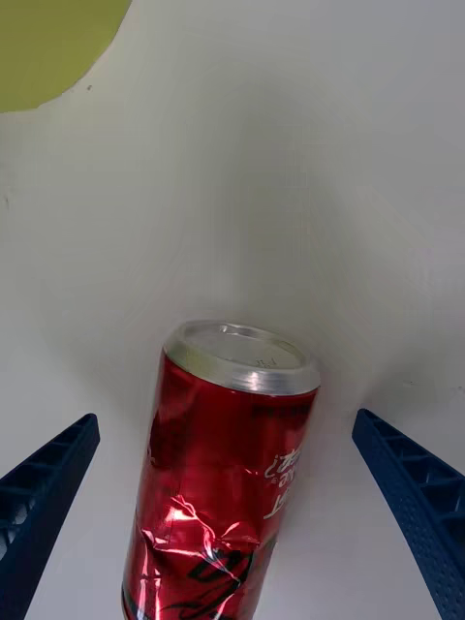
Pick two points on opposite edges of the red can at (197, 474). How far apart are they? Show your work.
Real size ≈ 4.8 cm
Opposite edges: (143, 465), (288, 490)
Apparent size = √((288 - 143)² + (490 - 465)²) = 147 px
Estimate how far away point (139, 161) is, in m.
0.162
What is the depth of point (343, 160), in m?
0.132
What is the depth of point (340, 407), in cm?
14.3
